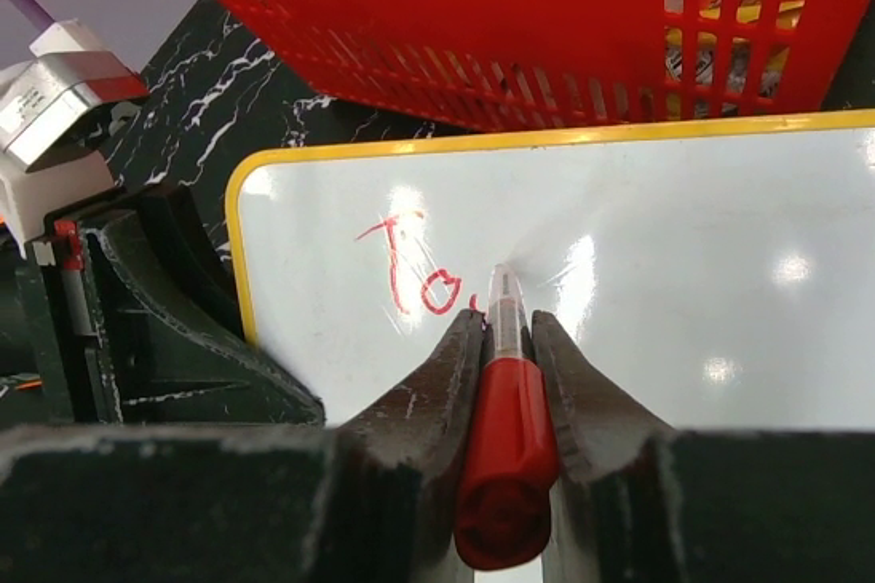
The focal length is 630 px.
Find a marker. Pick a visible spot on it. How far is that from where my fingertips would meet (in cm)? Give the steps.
Where the fingertips would meet: pixel (509, 331), depth ≈ 14.9 cm
Marker: pixel (508, 475), depth ≈ 7.4 cm
Forward = object depth - fingertip depth = 7.4 - 14.9 = -7.5 cm
Right of the fingertips ≈ 0.1 cm
Down from the fingertips ≈ 0.7 cm
Distance = √(forward² + right² + down²) = √((-7.5)² + 0.1² + 0.7²) = 7.5 cm
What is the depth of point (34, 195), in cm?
24.3
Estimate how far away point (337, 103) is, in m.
0.535
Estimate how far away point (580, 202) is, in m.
0.236
